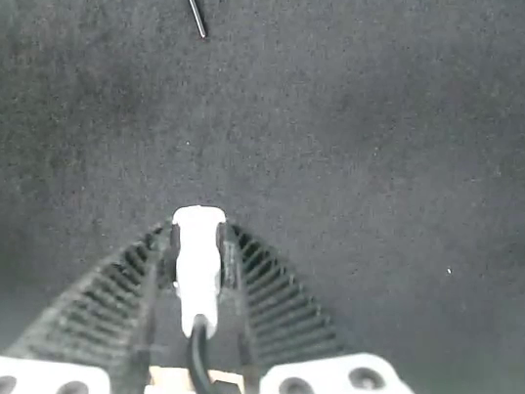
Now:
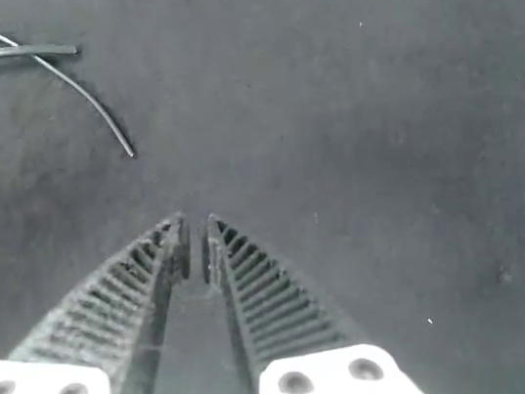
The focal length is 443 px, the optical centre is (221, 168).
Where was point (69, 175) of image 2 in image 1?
[131, 41]
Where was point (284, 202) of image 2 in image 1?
[348, 127]
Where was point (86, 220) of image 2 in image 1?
[141, 94]
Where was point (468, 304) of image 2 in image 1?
[490, 264]
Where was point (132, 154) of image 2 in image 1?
[203, 36]
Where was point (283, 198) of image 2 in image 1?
[349, 123]
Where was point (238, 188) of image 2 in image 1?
[306, 100]
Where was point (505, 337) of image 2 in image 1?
[510, 300]
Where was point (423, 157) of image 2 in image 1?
[509, 116]
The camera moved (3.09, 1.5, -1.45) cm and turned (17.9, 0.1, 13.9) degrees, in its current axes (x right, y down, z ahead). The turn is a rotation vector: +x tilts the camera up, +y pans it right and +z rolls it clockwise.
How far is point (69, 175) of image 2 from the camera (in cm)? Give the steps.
In image 1: (131, 41)
Lens distortion: small
With the camera's turn undone = (131, 41) rotated by (-17.9, -0.1, -13.9) degrees = (122, 206)
Parallax in x = 122 - 69 = 53 px
Pixels from centre = 122 - 221 = -99 px
Depth = (focal length * move right - pixels from centre * move ahead) / parallax = (443 * 3.09 - (-99) * (-1.45)) / 53 = (1368.87 - 143.55) / 53 = 1225.32 / 53 = 23.1 cm
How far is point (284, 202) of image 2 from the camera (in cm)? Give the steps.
In image 1: (348, 127)
Lens distortion: small
With the camera's turn undone = (348, 127) rotated by (-17.9, -0.1, -13.9) degrees = (352, 236)
Parallax in x = 352 - 284 = 68 px
Pixels from centre = 352 - 221 = 131 px
Depth = (focal length * move right - pixels from centre * move ahead) / parallax = (443 * 3.09 - 131 * (-1.45)) / 68 = (1368.87 - (-189.95)) / 68 = 1558.82 / 68 = 22.9 cm
